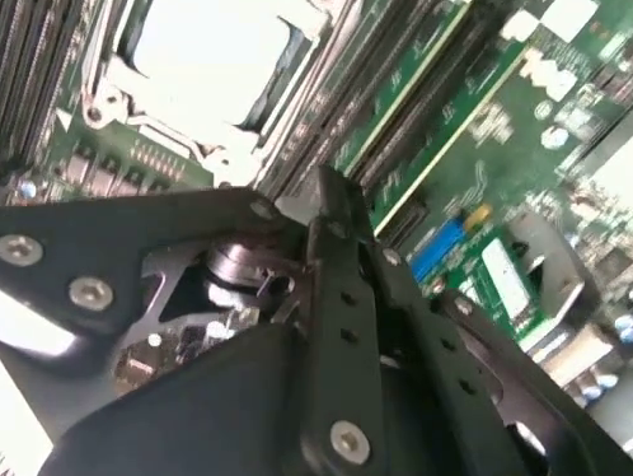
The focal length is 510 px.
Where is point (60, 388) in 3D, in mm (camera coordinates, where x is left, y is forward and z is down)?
(37, 71, 21)

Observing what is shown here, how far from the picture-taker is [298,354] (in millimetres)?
84

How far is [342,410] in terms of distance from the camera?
0.07m

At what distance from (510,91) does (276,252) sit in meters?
0.11

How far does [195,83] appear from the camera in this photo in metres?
0.17

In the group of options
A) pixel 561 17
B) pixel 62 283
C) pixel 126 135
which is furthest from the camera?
pixel 126 135

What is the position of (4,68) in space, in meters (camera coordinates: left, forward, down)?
(0.114, 0.177, -0.062)

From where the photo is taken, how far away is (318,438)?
6.4 cm

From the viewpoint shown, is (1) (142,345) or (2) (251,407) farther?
(1) (142,345)

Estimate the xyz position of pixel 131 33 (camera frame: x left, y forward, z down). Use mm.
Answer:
(63, 165, -69)

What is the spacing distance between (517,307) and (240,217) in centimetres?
8.9

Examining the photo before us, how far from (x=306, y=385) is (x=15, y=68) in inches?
6.60

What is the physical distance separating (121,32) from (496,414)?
0.16m

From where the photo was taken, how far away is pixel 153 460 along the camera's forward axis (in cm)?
6.0

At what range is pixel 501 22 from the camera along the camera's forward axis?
159mm

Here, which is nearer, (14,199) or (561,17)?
(561,17)

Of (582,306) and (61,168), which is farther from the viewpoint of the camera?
(61,168)

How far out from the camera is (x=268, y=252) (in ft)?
0.38

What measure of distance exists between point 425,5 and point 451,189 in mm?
69

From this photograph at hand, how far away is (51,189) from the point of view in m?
0.20

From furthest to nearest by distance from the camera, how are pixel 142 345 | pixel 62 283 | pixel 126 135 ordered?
1. pixel 142 345
2. pixel 126 135
3. pixel 62 283

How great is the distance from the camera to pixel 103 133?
7.47 inches

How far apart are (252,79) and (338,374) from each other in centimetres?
12.2
